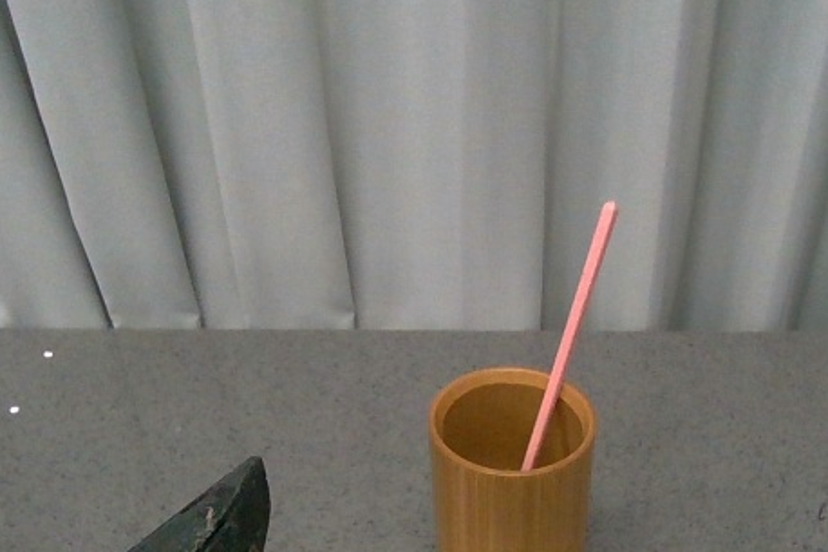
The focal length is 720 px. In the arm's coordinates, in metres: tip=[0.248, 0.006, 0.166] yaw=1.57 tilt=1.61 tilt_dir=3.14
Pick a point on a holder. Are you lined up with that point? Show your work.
Holder: at (510, 514)
Where the gripper would land if lowered vertically: below the image
Gap right in the image ≈ -0.004 m
Gap up in the image ≈ 0.172 m
Image right, in the arm's axes = (cos(yaw), sin(yaw)) = (cos(1.57), sin(1.57)) = (0.001, 1.000)
Image up, in the arm's axes = (-sin(yaw), cos(yaw)) = (-1.000, 0.001)
Move = gap right × image right + gap up × image up = -0.004 × (0.001, 1.000) + 0.172 × (-1.000, 0.001) = (-0.172, -0.004) m
New position = tip + move = (0.248, 0.006) + (-0.172, -0.004) = (0.076, 0.002) m
Distance to move = √((-0.172)² + (-0.004)²) = 0.172 m
Lined up (within 0.02 m)? 0.172 ≥ 0.02, so no
